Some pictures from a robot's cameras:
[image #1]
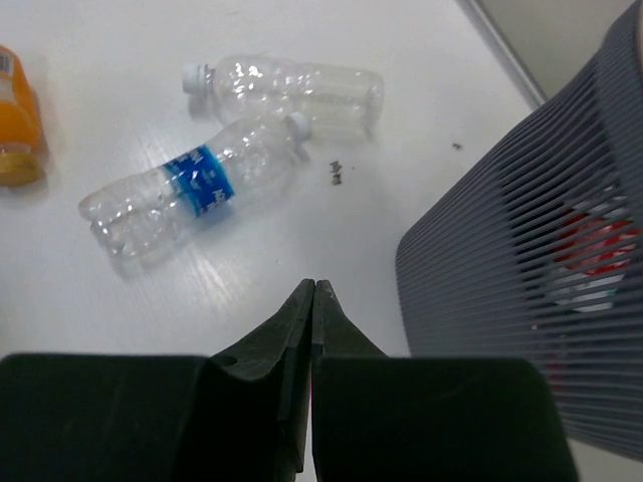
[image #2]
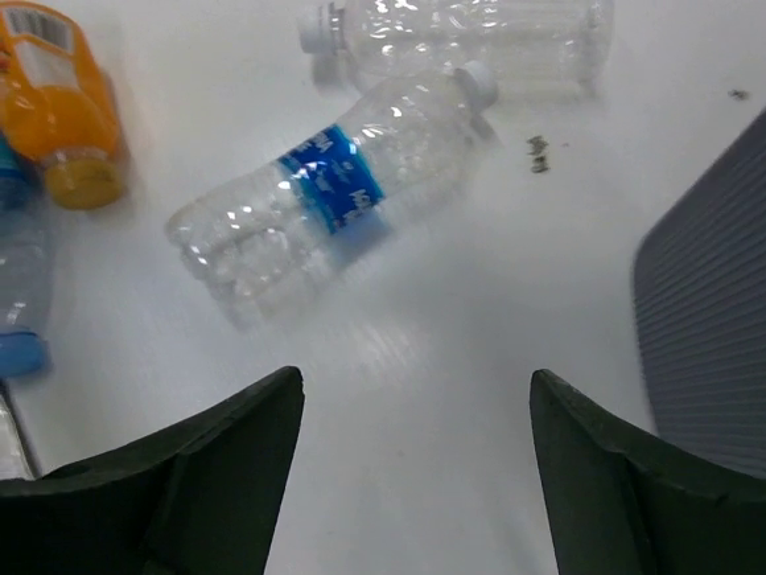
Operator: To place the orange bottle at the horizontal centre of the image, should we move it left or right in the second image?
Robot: right
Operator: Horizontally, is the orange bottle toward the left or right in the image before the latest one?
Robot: left
